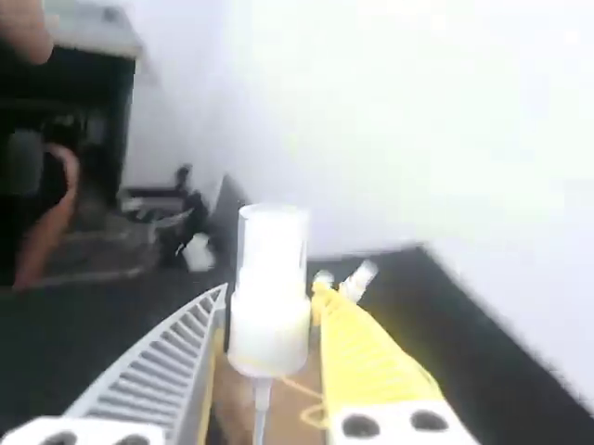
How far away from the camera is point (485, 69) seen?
2.304 ft

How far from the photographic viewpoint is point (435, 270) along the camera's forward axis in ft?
2.55

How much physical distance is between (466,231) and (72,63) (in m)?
1.34

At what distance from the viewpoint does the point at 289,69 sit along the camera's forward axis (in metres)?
1.15

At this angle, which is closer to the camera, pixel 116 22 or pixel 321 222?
pixel 321 222

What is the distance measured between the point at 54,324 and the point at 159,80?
4.614ft

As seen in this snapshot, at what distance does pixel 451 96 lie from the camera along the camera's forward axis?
76.2 centimetres

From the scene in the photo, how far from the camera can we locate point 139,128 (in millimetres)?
1742

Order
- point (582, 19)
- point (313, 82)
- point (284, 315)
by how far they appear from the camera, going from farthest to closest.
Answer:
1. point (313, 82)
2. point (582, 19)
3. point (284, 315)

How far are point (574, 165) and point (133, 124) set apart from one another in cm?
156.2

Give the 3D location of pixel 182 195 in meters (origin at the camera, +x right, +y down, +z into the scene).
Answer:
(-0.396, -0.086, 1.617)

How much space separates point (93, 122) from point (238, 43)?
2.112 feet

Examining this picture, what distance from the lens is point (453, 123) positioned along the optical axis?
2.517 feet

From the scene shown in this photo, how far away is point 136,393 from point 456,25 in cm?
81.6

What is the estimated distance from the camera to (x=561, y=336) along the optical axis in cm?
63.4

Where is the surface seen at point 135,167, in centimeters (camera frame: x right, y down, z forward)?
(-64.6, -21.7, 182.7)

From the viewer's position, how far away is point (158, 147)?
1805mm

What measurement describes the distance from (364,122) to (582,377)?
2.019 ft

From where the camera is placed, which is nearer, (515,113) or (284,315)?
(284,315)

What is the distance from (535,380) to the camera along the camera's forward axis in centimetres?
60.6

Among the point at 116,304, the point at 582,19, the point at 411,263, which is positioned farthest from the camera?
the point at 411,263

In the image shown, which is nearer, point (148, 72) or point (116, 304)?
point (116, 304)

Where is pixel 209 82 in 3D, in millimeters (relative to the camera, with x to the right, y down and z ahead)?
(-278, -490, 1539)
